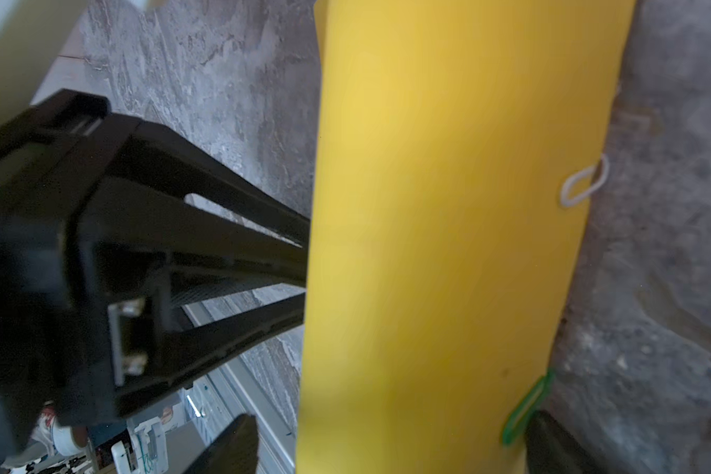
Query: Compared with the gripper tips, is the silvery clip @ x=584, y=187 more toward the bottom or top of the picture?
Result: Top
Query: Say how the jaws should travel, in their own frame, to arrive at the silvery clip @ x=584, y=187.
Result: 42 mm to the right, 61 mm up, 12 mm forward
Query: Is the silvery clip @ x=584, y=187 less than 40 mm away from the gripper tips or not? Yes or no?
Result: No
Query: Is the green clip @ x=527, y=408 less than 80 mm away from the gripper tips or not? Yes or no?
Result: Yes
